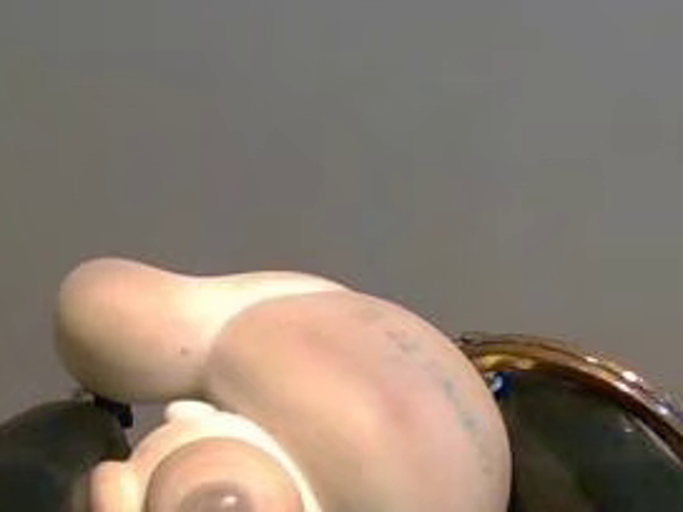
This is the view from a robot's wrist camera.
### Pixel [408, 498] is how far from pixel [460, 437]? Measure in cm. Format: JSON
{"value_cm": 0.7}

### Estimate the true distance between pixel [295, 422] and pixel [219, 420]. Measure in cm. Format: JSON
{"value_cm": 0.7}

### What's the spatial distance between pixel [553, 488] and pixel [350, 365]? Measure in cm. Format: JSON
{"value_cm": 1.8}

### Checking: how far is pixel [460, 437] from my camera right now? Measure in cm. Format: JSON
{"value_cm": 7.9}

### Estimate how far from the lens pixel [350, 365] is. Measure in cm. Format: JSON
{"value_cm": 8.1}

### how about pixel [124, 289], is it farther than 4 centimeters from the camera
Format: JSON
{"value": true}

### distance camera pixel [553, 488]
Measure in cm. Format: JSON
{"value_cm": 7.9}

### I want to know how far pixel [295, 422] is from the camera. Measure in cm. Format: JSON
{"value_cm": 8.0}

